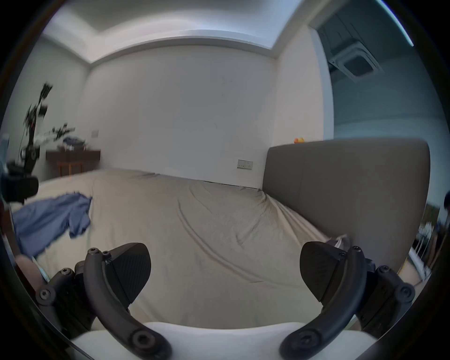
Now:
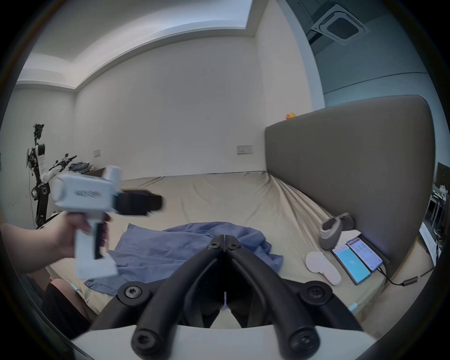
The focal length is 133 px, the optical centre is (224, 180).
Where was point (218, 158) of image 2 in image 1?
[217, 168]
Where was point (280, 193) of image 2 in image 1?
[279, 212]
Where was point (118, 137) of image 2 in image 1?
[121, 122]
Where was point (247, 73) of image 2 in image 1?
[263, 92]
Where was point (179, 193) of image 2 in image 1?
[175, 194]
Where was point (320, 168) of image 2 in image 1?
[322, 193]
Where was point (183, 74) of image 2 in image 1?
[203, 77]
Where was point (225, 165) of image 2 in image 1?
[222, 176]
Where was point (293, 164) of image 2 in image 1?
[294, 186]
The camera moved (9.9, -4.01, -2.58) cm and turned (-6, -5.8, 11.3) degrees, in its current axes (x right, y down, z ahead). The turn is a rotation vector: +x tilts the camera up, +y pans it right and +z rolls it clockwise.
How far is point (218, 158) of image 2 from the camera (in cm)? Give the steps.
Same point in image 1: (217, 168)
Lens distortion: small
Without the rotation = (217, 168) rotated by (6, 5.8, -11.3) degrees = (227, 154)
Parallax in x = 227 − 218 = 9 px, too small to triangulate
Depth ≈ 149.3 cm
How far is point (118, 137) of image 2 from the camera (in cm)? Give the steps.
Same point in image 1: (121, 122)
Lens distortion: too large to triangulate
Depth ≈ 135.6 cm
